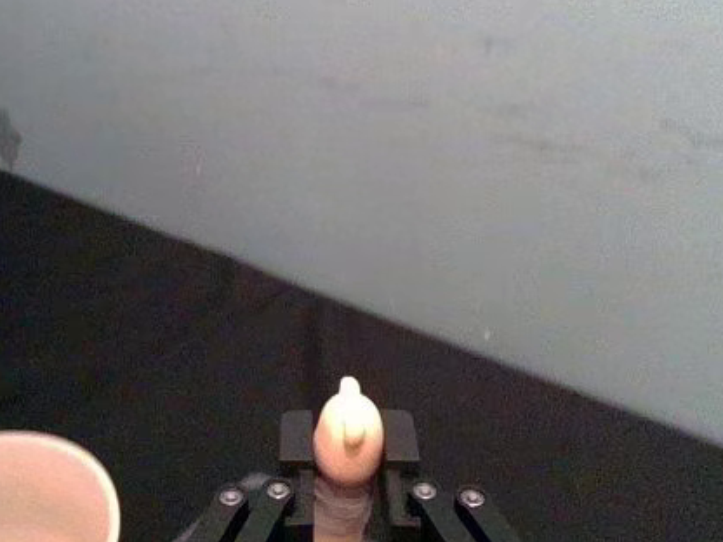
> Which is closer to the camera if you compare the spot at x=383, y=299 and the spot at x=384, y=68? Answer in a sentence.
Comparing the spot at x=383, y=299 with the spot at x=384, y=68, the nearer to the camera is the spot at x=384, y=68.
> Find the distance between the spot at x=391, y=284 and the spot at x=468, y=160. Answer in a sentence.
The segment joining the spot at x=391, y=284 and the spot at x=468, y=160 has a length of 12.5 centimetres.
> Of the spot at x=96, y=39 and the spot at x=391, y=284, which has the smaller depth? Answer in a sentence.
In the comparison between the spot at x=96, y=39 and the spot at x=391, y=284, the closer to the camera is the spot at x=391, y=284.
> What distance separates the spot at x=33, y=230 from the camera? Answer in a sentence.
From the viewpoint of this photo, the spot at x=33, y=230 is 66.7 centimetres away.
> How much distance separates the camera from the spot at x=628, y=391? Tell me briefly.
The spot at x=628, y=391 sits 46.1 centimetres from the camera.
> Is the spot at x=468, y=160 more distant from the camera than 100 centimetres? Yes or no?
No
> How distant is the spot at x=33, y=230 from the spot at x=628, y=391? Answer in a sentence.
Measured in 3D, the distance from the spot at x=628, y=391 to the spot at x=33, y=230 is 55.5 centimetres.
